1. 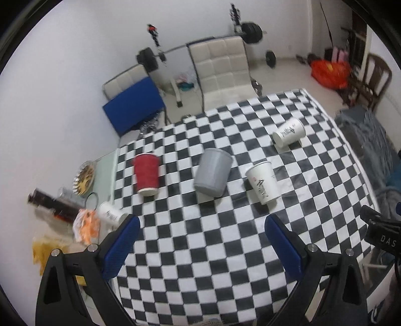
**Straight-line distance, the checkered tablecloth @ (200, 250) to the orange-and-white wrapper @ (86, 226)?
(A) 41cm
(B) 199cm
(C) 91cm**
(A)

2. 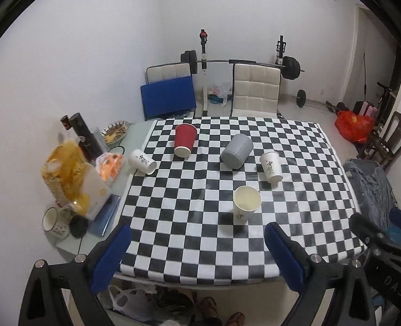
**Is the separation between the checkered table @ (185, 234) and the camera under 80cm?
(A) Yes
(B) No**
(A)

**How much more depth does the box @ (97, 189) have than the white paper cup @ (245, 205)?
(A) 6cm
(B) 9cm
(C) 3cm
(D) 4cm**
(A)

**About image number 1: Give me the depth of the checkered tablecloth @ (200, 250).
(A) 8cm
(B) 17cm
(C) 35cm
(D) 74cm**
(C)

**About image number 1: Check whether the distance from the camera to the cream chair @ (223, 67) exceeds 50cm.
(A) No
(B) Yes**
(B)

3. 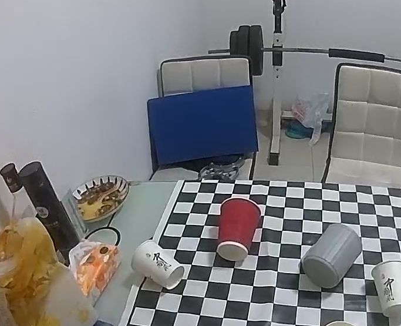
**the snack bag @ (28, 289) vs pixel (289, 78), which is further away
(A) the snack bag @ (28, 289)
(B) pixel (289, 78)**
(B)

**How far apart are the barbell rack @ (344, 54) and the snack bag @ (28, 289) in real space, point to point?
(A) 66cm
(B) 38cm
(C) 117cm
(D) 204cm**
(D)

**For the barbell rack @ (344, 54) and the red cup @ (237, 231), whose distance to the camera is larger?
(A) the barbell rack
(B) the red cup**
(A)

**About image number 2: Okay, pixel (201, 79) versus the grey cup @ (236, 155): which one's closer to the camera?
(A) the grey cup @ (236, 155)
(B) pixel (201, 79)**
(A)

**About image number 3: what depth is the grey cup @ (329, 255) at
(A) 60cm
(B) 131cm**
(A)

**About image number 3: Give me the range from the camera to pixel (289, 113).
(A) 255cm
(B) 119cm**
(A)

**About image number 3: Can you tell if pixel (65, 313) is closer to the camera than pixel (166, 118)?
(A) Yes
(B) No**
(A)

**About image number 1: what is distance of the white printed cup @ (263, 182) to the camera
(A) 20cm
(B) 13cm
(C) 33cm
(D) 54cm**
(C)

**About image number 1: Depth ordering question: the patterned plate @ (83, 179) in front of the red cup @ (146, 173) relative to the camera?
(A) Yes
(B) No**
(B)

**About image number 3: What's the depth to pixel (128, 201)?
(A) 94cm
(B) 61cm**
(A)

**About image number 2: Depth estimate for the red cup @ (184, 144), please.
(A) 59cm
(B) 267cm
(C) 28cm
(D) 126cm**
(A)

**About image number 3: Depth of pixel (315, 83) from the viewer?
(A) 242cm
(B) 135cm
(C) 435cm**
(A)

